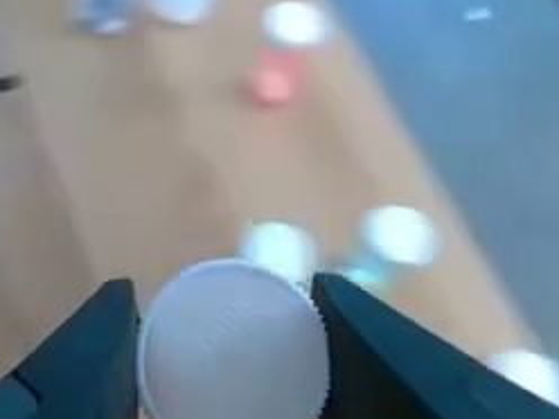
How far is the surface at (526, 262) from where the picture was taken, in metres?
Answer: ~1.611 metres
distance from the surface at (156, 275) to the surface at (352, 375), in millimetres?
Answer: ~282 millimetres
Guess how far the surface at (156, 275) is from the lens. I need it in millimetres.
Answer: ~359 millimetres
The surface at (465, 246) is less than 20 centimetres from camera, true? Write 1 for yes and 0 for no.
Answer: 0
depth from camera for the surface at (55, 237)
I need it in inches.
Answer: ~19.9 inches
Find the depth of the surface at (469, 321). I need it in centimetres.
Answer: ~39.4 centimetres
